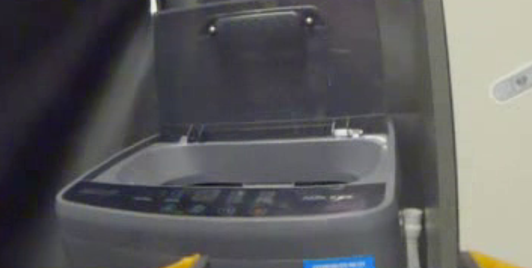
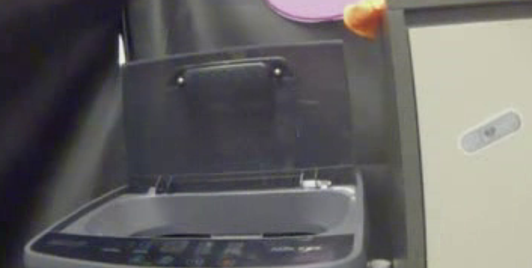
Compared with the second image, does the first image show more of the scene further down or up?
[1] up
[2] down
2
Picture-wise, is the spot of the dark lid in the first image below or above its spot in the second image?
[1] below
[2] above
2
